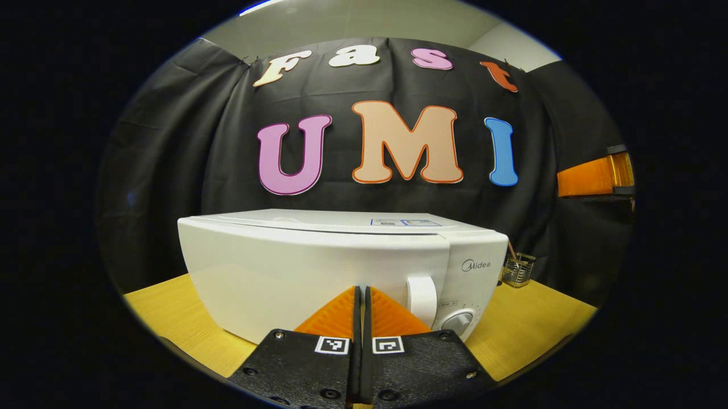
**Depth-wise, the spot at (x=492, y=290) or the spot at (x=315, y=146): which comes first?**
The spot at (x=492, y=290).

**What's the camera depth reading for the spot at (x=242, y=280)?**
About 14.3 centimeters.

**Estimate the camera's range to the spot at (x=209, y=239).**
About 14.4 centimeters.

**Estimate the camera's range to the spot at (x=319, y=101).**
About 50.5 centimeters.

**Can you see whether the spot at (x=284, y=294) or the spot at (x=346, y=87) is farther from the camera?**
The spot at (x=346, y=87).

